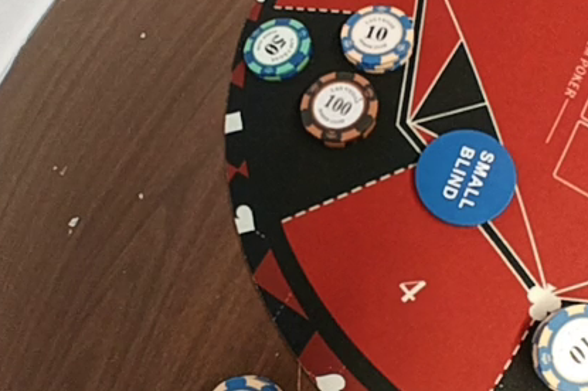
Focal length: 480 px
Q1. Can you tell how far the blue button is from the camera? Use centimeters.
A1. 22.2

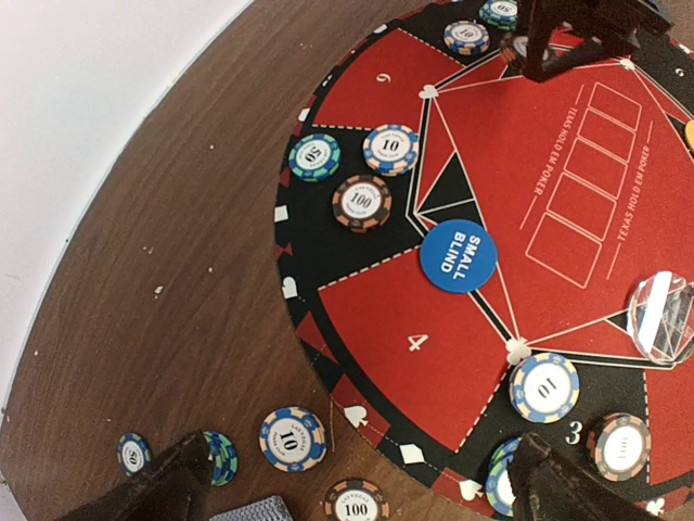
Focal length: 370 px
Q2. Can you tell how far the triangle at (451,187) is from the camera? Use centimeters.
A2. 24.1

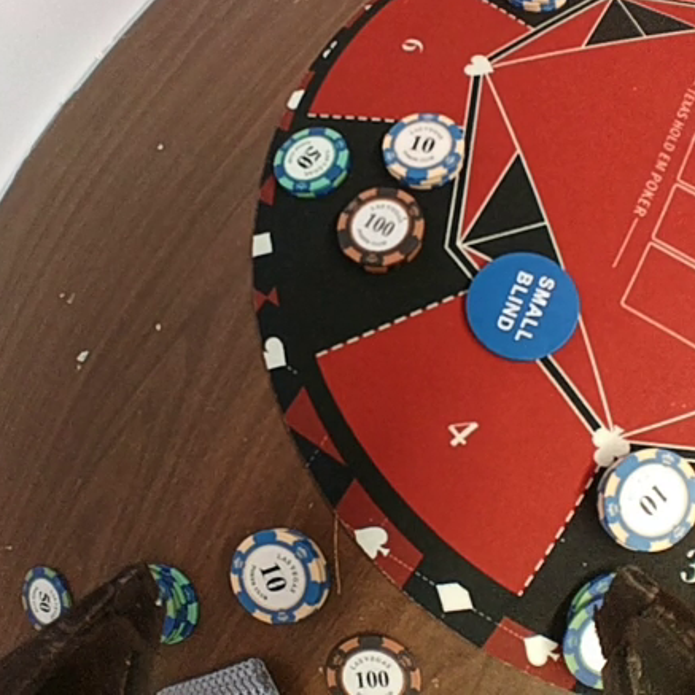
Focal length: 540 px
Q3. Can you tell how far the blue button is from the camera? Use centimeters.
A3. 22.3

